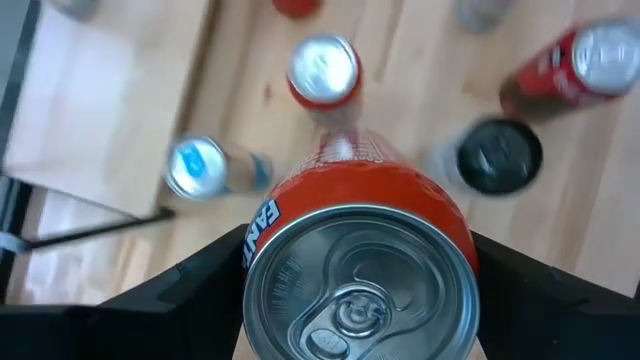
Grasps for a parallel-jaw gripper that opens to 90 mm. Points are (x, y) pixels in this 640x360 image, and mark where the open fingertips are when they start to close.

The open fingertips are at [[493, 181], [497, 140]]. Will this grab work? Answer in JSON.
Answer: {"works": false, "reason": "too_narrow"}

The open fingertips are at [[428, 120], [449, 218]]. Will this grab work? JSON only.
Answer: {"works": false, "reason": "slips"}

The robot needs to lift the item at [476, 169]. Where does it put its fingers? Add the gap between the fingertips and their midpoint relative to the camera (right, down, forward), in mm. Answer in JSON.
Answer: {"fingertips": [[470, 111], [493, 210]], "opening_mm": 77, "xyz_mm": [121, -17, 245]}

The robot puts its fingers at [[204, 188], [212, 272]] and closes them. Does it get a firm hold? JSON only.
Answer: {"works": false, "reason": "finger_hits_object"}

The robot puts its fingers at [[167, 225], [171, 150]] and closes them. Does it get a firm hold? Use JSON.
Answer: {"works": false, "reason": "slips"}

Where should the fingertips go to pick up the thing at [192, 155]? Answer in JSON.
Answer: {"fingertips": [[206, 210], [216, 128]]}

